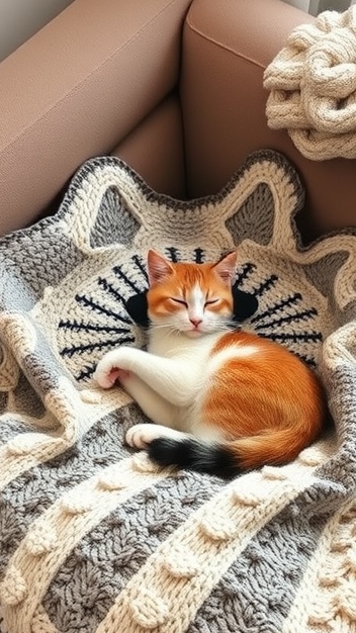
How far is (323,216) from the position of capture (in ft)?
3.94

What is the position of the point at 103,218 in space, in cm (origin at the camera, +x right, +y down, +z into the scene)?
(-11, -14, 120)

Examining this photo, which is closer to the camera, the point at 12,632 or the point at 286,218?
the point at 12,632

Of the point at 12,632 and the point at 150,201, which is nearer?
the point at 12,632

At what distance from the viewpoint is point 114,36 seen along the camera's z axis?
1.19 metres

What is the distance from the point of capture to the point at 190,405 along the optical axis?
1065 mm

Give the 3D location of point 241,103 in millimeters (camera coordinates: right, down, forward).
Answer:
(91, -305, 1207)

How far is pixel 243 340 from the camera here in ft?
3.61

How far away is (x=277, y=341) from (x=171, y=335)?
0.15m

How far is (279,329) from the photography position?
116cm

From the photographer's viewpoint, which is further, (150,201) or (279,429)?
(150,201)

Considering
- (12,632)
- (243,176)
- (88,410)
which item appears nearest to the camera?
(12,632)

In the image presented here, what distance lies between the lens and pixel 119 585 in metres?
0.83

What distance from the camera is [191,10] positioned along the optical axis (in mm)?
1246

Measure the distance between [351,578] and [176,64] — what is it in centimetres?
80

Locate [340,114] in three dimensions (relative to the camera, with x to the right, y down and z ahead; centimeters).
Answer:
(20, -25, 104)

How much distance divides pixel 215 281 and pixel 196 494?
34 centimetres

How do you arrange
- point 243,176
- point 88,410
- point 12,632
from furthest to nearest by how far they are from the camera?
point 243,176 → point 88,410 → point 12,632

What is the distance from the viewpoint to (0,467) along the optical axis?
939 mm

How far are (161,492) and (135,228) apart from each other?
48 cm

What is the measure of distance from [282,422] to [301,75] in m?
0.45

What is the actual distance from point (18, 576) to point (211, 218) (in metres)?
0.64

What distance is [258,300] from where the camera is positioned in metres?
1.19
